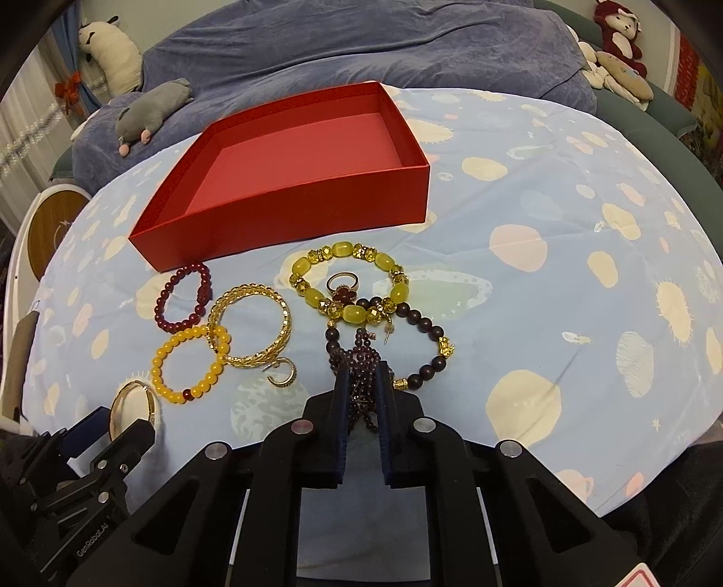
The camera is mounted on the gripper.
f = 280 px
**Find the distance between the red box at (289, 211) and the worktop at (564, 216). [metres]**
0.225 meters

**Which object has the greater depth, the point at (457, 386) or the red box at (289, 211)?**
the red box at (289, 211)

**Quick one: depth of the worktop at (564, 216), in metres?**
0.189 meters

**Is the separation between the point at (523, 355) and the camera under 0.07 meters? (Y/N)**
N

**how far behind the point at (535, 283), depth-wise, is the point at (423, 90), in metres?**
0.211 meters

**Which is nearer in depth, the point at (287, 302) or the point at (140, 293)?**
the point at (287, 302)

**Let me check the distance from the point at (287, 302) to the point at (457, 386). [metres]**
0.114 meters

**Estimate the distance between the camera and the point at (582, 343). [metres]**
0.134 meters

